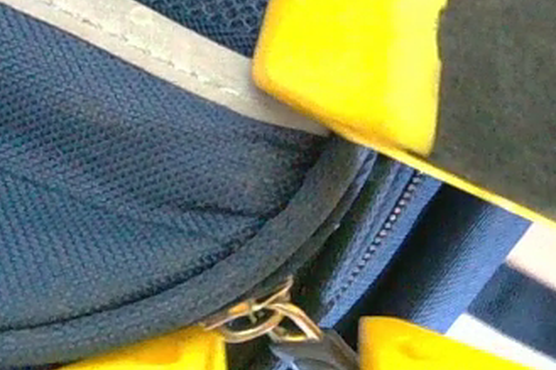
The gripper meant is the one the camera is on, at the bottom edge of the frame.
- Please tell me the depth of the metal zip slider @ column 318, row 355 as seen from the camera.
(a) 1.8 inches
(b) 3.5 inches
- b
